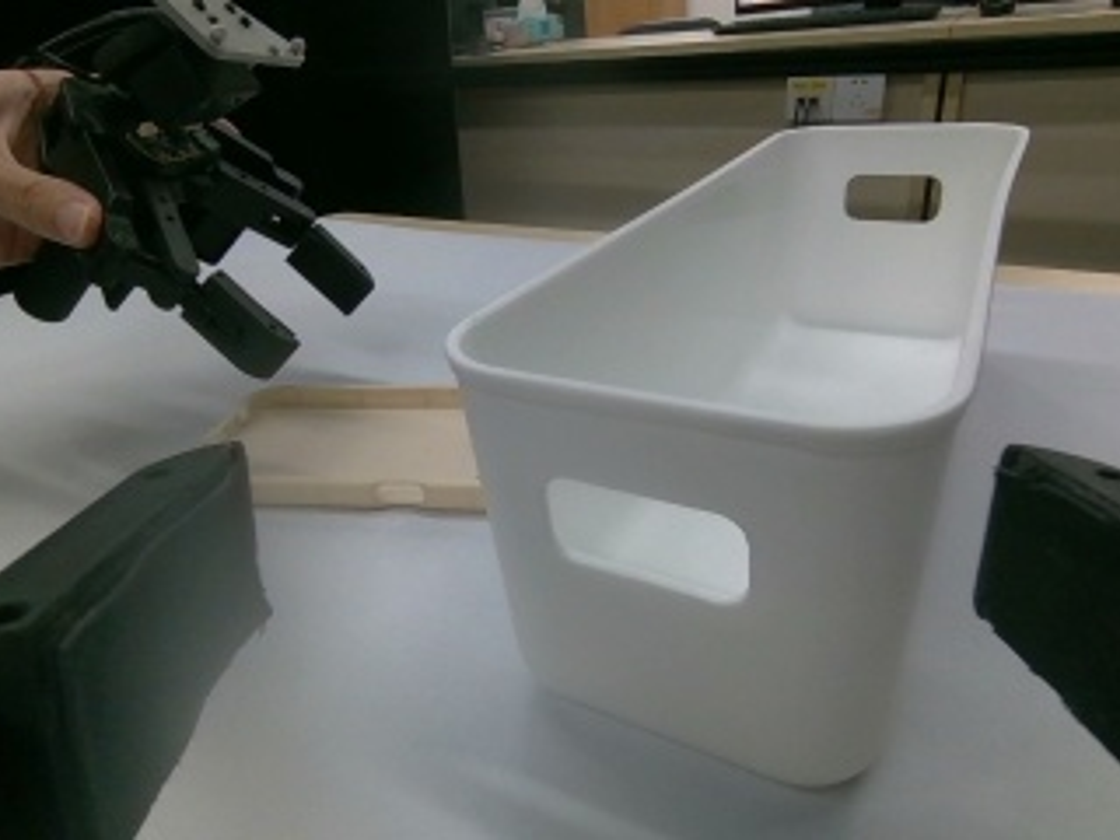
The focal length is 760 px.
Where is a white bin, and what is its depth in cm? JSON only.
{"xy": [719, 379], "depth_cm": 31.5}
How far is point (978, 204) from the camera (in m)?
0.315
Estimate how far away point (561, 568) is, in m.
0.163
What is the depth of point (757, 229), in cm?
32.5
